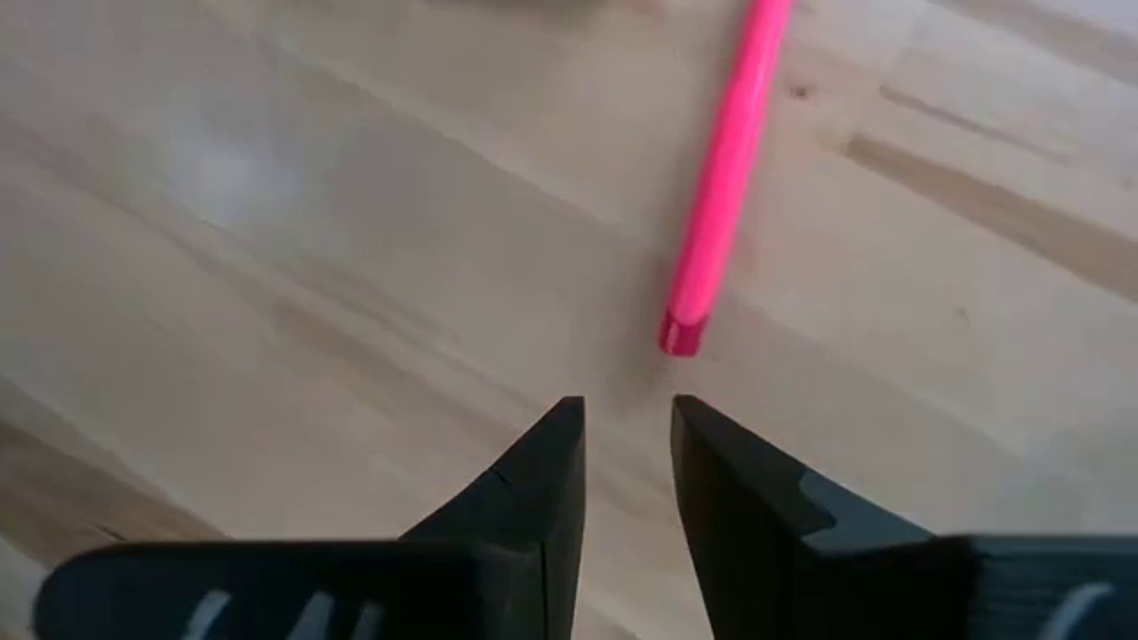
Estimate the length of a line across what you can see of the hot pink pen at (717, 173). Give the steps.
Physical size ≈ 1.2 cm
Edge pixels: (700, 169), (747, 182)
Size in pixels = sqrt((747 - 700)^2 + (182 - 169)^2) = 49 px
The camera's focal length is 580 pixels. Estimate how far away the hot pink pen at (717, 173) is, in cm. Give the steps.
Depth = focal length * physical size / size in pixels = 580 * 1.2 / 49 = 14.2 cm
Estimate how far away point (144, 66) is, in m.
0.179
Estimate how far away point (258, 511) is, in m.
0.171
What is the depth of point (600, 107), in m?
0.157
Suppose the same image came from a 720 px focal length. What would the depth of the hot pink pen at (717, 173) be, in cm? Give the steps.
Depth = focal length * physical size / size in pixels = 720 * 1.2 / 49 = 17.6 cm
